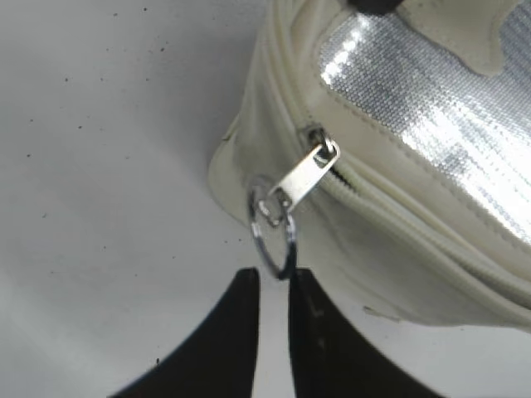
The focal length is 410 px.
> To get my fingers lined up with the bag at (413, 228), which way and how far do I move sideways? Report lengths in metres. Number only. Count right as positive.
0.039
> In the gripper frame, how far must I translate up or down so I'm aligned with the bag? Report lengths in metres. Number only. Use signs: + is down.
-0.023
